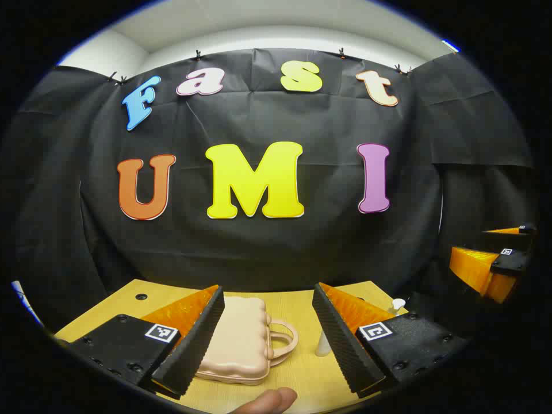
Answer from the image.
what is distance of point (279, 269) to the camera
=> 607 millimeters
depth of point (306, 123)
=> 587 millimeters
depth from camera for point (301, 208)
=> 591 millimeters
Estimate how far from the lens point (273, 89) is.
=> 574 millimeters
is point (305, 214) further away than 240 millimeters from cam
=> yes
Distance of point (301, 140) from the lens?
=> 586 millimeters
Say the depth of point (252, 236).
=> 589 millimeters
